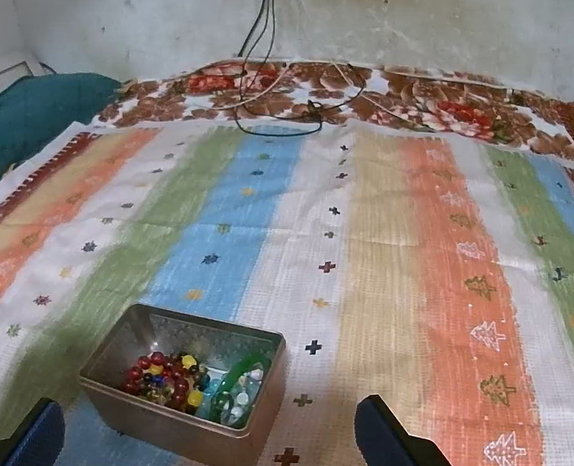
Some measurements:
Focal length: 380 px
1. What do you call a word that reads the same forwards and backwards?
A palindrome
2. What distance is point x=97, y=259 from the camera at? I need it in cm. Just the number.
46.5
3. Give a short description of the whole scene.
A surface is covered by a striped cloth printed with small motifs, and an open metal container of colourful beads rests on it. Behind it are a floral fabric, some dangling cables and a pale wall, with a dark teal cushion-like item at the upper left. Two dark gripper tips show at the bottom edge.
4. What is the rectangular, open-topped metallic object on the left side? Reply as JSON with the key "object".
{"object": "metal tin"}
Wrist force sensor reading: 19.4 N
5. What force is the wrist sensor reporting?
The wrist sensor is reporting 19.4 N.
